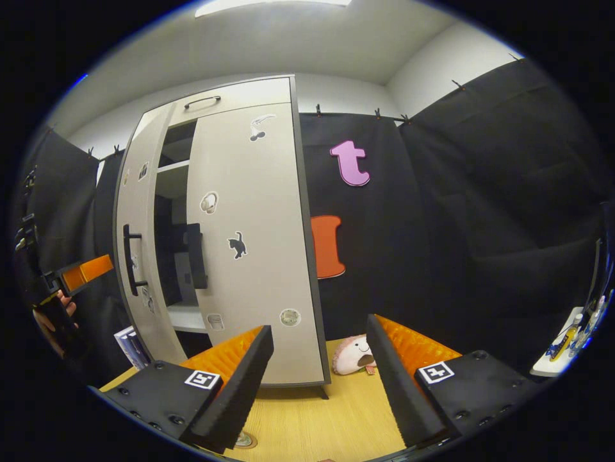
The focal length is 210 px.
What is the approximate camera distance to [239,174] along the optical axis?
0.383 m

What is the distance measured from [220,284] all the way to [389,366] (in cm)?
35.8

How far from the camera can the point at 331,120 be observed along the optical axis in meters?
1.012

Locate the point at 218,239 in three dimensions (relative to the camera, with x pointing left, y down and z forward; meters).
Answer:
(0.172, 0.017, 0.369)

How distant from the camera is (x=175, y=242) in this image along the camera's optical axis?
0.728 metres

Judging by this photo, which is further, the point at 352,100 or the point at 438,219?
the point at 352,100

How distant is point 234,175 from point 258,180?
0.176 feet

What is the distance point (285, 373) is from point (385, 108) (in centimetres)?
204.1

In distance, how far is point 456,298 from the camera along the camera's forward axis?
2.483ft

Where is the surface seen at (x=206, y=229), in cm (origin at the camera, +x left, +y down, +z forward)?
(19.9, -0.5, 36.8)

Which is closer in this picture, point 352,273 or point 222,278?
point 222,278

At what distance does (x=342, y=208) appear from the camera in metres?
0.977

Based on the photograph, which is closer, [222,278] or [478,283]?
[222,278]

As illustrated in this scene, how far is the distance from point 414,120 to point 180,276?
1521mm

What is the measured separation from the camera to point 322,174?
98.3 centimetres

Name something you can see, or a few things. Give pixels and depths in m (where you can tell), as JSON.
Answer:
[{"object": "round coaster-like disc", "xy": [245, 440]}, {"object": "cabinet", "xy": [222, 103], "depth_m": 0.412}, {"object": "plush toy", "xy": [353, 356], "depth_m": 0.567}, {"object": "shelf", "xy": [184, 317], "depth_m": 0.505}, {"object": "tabletop", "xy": [312, 423]}]

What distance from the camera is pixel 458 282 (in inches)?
29.87

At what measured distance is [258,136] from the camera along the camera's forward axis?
0.394 metres
